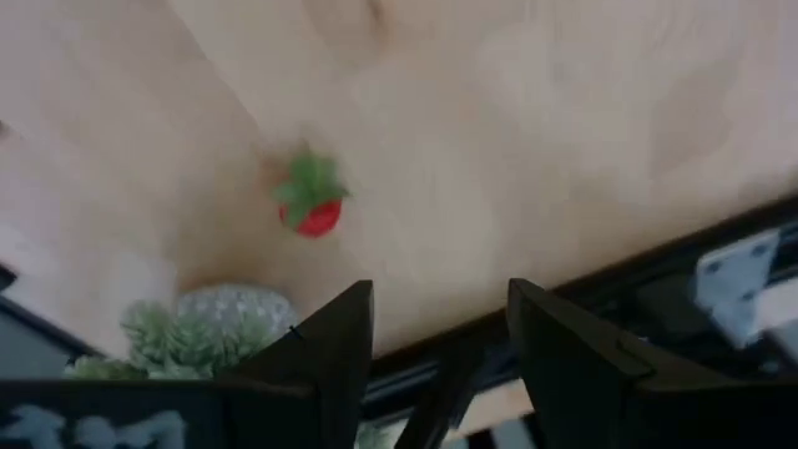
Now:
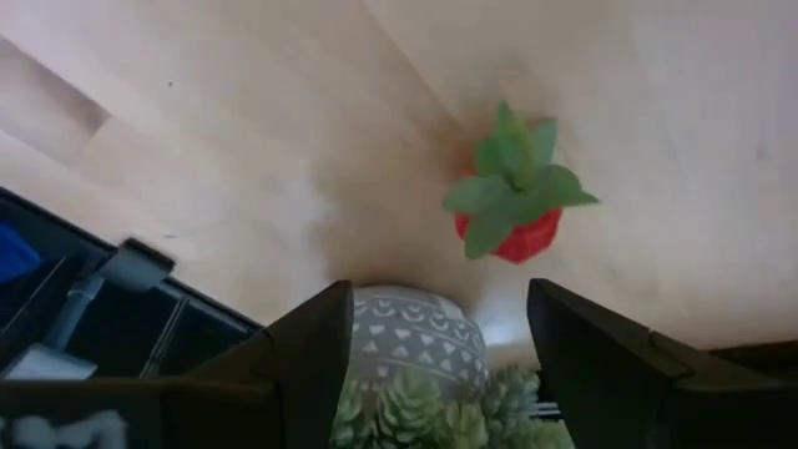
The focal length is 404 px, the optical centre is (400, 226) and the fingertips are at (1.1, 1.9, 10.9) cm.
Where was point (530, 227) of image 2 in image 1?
[320, 213]
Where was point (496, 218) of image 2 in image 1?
[302, 206]
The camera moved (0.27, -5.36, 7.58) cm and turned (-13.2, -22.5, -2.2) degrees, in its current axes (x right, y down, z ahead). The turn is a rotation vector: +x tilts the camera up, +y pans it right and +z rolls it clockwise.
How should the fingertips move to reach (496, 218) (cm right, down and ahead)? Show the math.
In image 1: (302, 206)
Lens distortion: small
With the camera's turn undone = (302, 206) rotated by (13.2, 22.5, 2.2) degrees = (466, 109)
Shift in y = 109 - 218 = -109 px
Pixels from centre = 109 - 226 = -117 px
Depth = (focal length × move down - pixels from centre × move ahead) / shift = (404 × (-5.36) - (-117) × 7.58) / (-109) = (-2165.44 - (-886.86)) / (-109) = -1278.58 / (-109) = 11.7 cm
Right of the camera = (x - centre x) × depth / focal length = (496 - 400) × 11.7 / 404 = 2.8 cm
Down from the camera = (y - centre y) × depth / focal length = (218 - 226) × 11.7 / 404 = -0.2 cm
From the fingertips = (right, down, depth) - fingertips = (2.8, -0.2, 11.7) - (1.1, 1.9, 10.9) = (1.7, -2.1, 0.8) cm
Between the fingers? maybe
